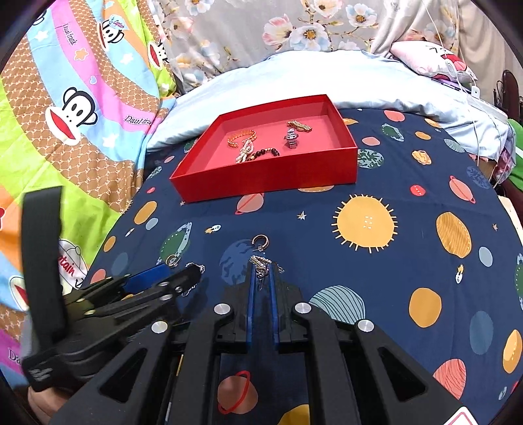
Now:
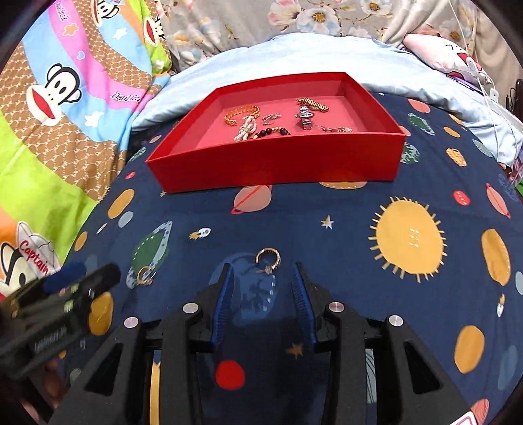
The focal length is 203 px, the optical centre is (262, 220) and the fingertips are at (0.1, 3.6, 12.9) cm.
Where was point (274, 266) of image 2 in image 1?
[264, 245]
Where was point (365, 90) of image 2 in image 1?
[339, 111]
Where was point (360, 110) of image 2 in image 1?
[335, 128]
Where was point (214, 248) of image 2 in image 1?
[224, 238]
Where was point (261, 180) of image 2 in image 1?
[256, 190]
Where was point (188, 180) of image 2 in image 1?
[202, 192]
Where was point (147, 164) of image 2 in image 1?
[170, 181]
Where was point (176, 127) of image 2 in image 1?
[189, 151]
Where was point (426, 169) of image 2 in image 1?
[388, 171]
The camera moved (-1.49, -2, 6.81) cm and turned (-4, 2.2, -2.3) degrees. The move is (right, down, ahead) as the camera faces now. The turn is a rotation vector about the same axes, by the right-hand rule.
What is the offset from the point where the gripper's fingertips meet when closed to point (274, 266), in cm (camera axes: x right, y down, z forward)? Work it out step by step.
In image 1: (264, 245)
Lens distortion: small
Corrected for the turn = (264, 245) rotated by (4, -2.2, 2.3) degrees = (255, 231)
Disparity in y = 231 - 266 = -35 px
Pixels from centre = 231 - 220 = 11 px
Depth = (focal length * move down - pixels from centre * move ahead) / disparity = (203 * (-2) - 11 * 6.81) / (-35) = (-406 - 74.91) / (-35) = -480.91 / (-35) = 13.7 cm
Right of the camera = (x - centre x) * depth / focal length = (274 - 262) * 13.7 / 203 = 0.8 cm
Down from the camera = (y - centre y) * depth / focal length = (266 - 220) * 13.7 / 203 = 3.1 cm
From the fingertips = (right, down, depth) - fingertips = (0.8, 3.1, 13.7) - (0.1, 3.6, 12.9) = (0.7, -0.5, 0.8) cm
Would the fingertips close on that exact spot? maybe
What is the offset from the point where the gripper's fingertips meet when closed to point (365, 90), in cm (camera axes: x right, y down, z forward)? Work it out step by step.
In image 1: (339, 111)
Lens distortion: too large to triangulate
Depth ≈ 18.6 cm
Right of the camera ≈ 12.6 cm
Down from the camera ≈ -15.8 cm
From the fingertips = (right, down, depth) - fingertips = (12.6, -15.8, 18.6) - (0.1, 3.6, 12.9) = (12.5, -19.4, 5.7) cm
Would the fingertips close on that exact spot? no
